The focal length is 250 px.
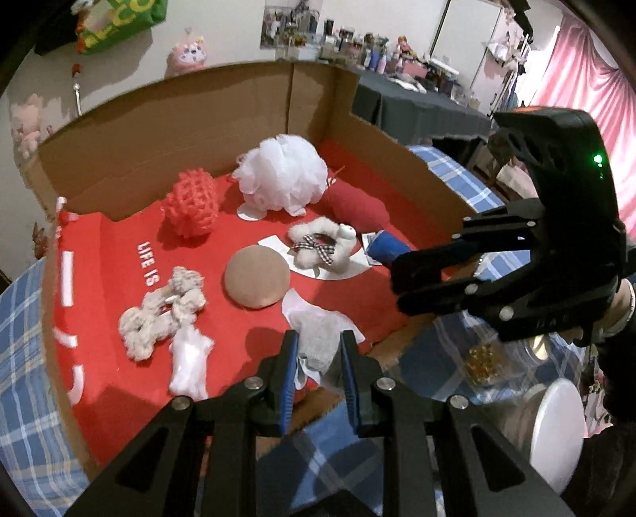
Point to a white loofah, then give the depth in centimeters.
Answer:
(282, 175), 20.2 centimeters

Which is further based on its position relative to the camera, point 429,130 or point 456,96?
point 456,96

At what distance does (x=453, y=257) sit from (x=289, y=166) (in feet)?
0.518

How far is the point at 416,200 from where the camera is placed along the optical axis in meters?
0.247

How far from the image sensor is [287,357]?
9.5 centimetres

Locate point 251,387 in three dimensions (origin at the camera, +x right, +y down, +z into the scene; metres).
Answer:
(-0.023, 0.039, 0.076)

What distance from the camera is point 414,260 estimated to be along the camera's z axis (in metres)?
0.157

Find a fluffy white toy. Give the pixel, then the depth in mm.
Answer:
(322, 247), 207 mm

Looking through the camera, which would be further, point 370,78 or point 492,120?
point 492,120

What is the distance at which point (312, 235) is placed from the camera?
21.7 centimetres

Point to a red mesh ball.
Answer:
(193, 203)

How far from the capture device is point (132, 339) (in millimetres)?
124

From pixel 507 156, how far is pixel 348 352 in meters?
2.180

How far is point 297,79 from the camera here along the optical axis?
0.211 meters

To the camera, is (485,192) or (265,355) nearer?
(265,355)

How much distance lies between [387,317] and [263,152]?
18.0 centimetres

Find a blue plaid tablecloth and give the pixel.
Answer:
(24, 358)

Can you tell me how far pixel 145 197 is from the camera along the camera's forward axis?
21.3 cm

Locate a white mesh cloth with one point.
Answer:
(318, 334)

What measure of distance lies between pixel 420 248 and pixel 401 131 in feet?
2.314

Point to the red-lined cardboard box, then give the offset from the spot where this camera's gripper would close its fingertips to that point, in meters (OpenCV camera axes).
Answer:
[199,131], offset (-0.124, -0.185, 0.069)

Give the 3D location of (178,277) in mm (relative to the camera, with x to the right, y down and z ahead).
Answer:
(-101, 1, 157)

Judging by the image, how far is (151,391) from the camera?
131mm
